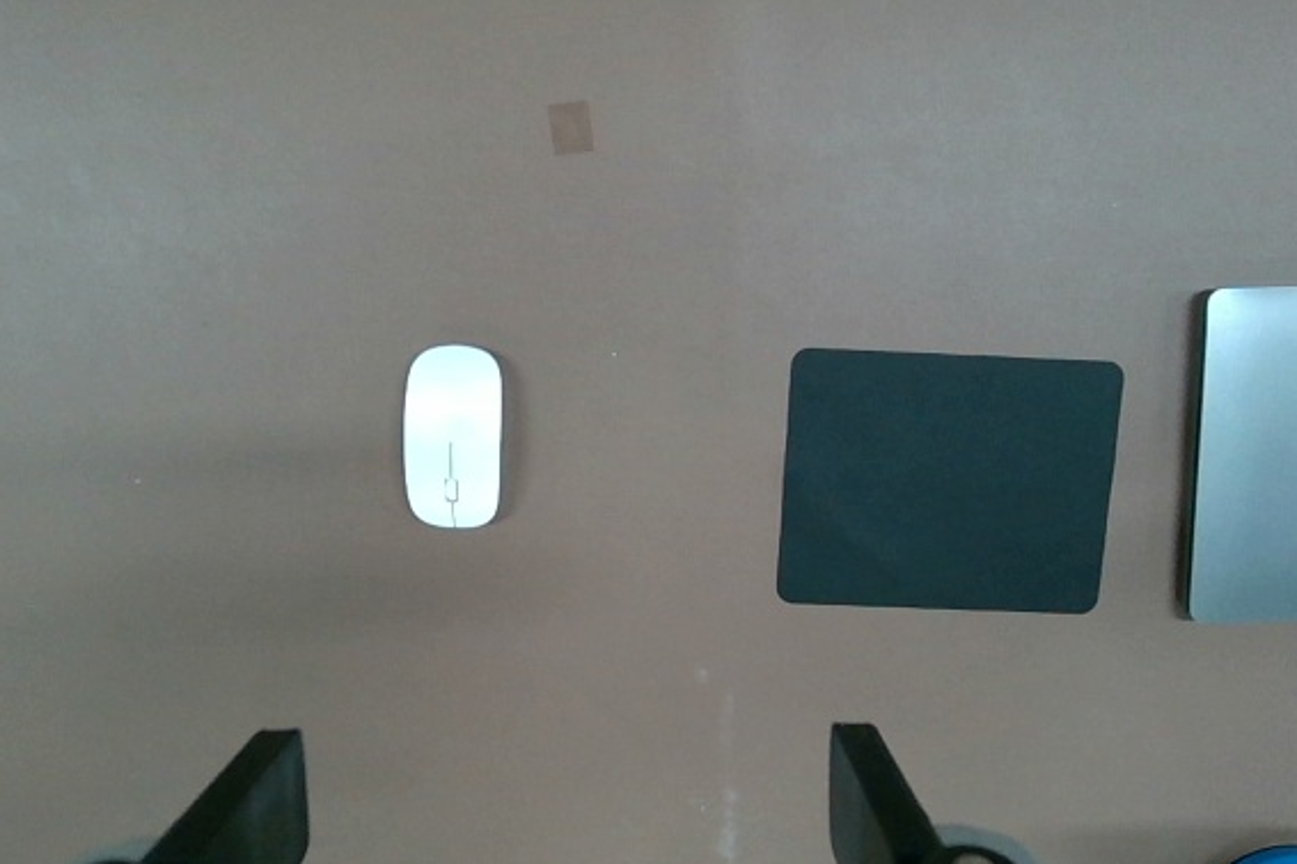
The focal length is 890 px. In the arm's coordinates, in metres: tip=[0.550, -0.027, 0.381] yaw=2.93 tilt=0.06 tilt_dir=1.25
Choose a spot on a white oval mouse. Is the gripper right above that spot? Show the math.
White oval mouse: pixel (454, 438)
Spot straight below the gripper: (616, 417)
Error right in the image: about -0.097 m
Error up in the image: about -0.010 m
Image right, in the arm's axes = (cos(yaw), sin(yaw)) = (cos(2.93), sin(2.93)) = (-0.978, 0.210)
Image up, in the arm's axes = (-sin(yaw), cos(yaw)) = (-0.210, -0.978)
Move = error right * image right + error up * image up = -0.097 * (-0.978, 0.210) + (-0.010) * (-0.210, -0.978) = (0.097, -0.011) m
Goal = tip + move = (0.550, -0.027) + (0.097, -0.011) = (0.647, -0.038) m
Distance to move = sqrt(0.097^2 + (-0.011)^2) = 0.098 m
Lined up (within 0.02 m)? 0.098 >= 0.02, so no
